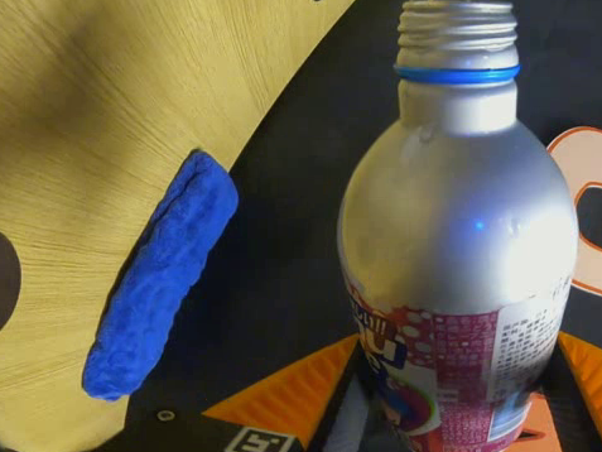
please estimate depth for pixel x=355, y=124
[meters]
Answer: 0.49 m
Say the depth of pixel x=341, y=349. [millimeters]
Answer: 134 mm
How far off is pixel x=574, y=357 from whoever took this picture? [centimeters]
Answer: 10 cm
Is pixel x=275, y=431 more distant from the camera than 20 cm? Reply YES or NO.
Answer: NO
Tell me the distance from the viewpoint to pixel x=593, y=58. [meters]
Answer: 0.43 m
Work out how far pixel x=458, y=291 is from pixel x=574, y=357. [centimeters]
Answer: 6 cm
